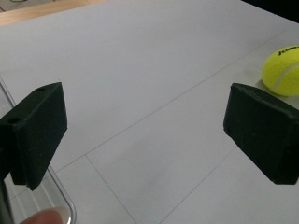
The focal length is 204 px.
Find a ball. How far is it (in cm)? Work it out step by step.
Pixel: (292, 70)
Endpoints: (294, 46), (294, 95)
Size in the image = 95 - 46 = 49 px
Real size ~ 6.3 cm
Depth = focal length * real size / size in the image = 204 * 6.3 / 49 = 26.2 cm
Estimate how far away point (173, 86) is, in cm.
28.2
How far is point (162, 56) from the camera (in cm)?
32.7
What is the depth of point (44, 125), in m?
0.08
